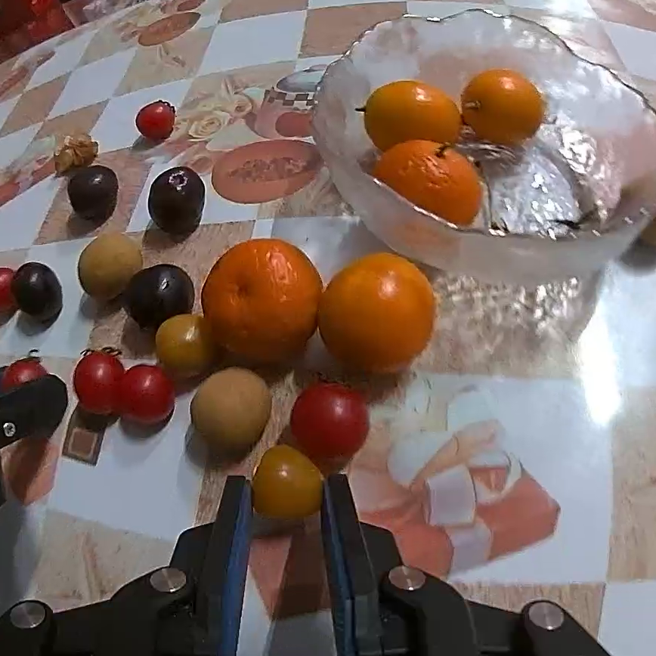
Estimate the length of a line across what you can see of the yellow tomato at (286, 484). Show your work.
Physical span ≈ 2.0 cm
Endpoints: (283, 521), (291, 446)
Span in the image = √((291 - 283)² + (521 - 446)²) = 75 px
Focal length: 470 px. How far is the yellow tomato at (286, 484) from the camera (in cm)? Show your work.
Depth = focal length × physical span / span in the image = 470 × 2.0 / 75 = 12.5 cm
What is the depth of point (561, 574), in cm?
10.9
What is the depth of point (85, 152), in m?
0.23
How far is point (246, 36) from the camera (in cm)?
24.3
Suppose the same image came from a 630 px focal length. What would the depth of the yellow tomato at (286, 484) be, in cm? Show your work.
Depth = focal length × physical span / span in the image = 630 × 2.0 / 75 = 16.8 cm
